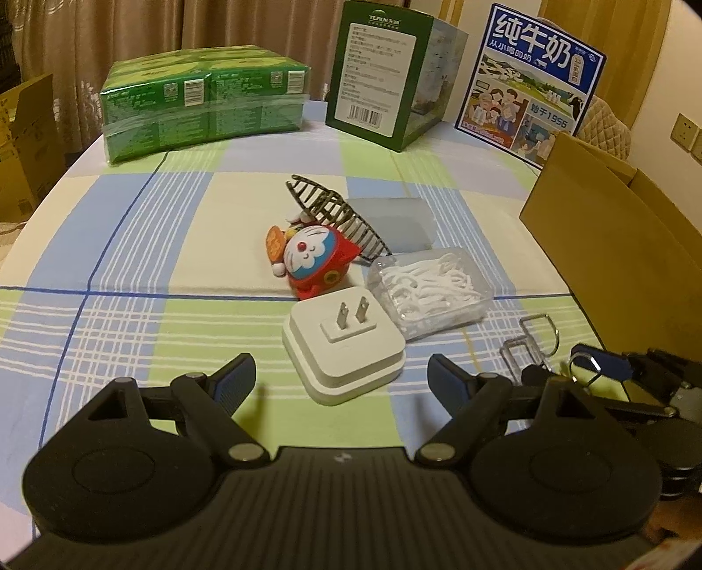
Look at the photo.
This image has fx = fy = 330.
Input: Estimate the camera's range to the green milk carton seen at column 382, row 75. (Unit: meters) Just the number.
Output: 0.361
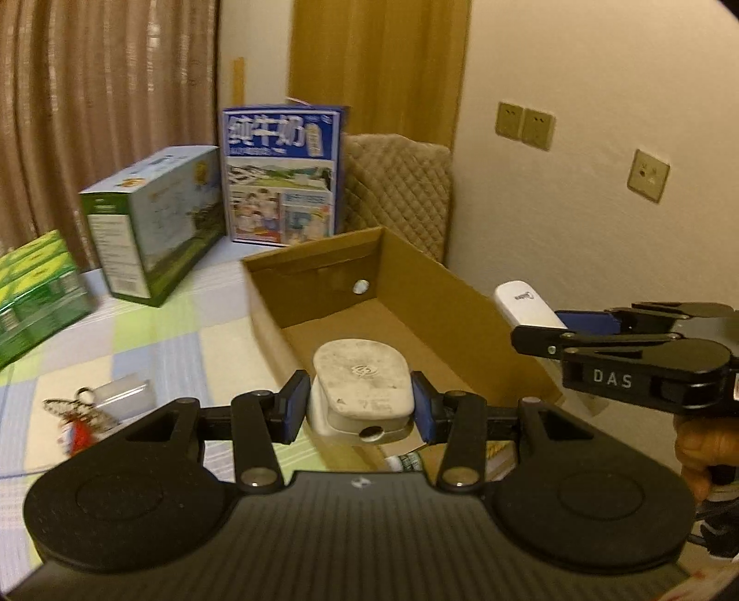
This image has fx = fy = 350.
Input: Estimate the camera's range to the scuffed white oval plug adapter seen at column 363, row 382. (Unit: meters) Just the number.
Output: 0.128
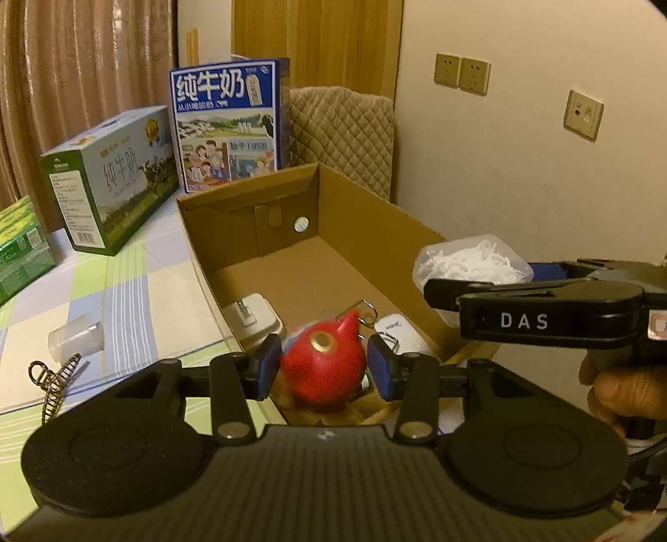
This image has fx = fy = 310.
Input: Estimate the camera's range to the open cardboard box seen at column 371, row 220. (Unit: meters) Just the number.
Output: 0.373
